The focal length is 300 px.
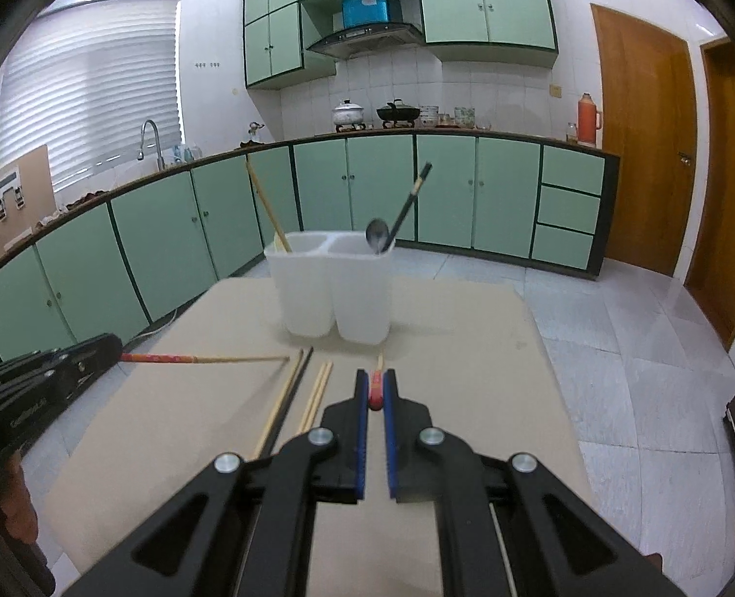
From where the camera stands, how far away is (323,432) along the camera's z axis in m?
0.075

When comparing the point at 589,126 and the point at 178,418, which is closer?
the point at 178,418

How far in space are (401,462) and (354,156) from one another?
78.07 inches

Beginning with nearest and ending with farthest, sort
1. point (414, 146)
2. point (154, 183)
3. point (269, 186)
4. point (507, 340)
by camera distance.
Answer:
point (507, 340) → point (154, 183) → point (414, 146) → point (269, 186)

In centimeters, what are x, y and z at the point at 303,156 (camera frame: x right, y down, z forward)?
(-46.5, -102.8, 195.5)

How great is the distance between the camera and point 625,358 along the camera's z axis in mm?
900

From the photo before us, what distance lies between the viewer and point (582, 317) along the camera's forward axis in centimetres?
116.7

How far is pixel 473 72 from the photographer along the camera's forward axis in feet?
5.146

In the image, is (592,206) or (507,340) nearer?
(507,340)

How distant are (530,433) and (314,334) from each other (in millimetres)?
291

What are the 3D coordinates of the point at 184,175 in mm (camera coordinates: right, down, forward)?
(-965, -654, 1258)

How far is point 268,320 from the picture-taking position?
43.7cm

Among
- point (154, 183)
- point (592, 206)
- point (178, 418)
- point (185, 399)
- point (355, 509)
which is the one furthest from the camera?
point (592, 206)

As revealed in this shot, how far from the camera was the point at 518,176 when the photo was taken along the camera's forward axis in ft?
4.573

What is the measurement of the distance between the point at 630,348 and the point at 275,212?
227.0cm

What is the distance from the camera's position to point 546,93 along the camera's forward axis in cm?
140.3

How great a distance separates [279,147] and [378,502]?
2173 mm

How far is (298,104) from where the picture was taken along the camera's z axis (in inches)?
90.26

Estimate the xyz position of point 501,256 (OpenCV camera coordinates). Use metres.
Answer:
(0.814, -0.261, 1.680)

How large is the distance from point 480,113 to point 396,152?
2.496 feet

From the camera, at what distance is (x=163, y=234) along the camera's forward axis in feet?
4.109

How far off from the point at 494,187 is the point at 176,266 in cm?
180.1

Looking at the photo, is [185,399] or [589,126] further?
[589,126]
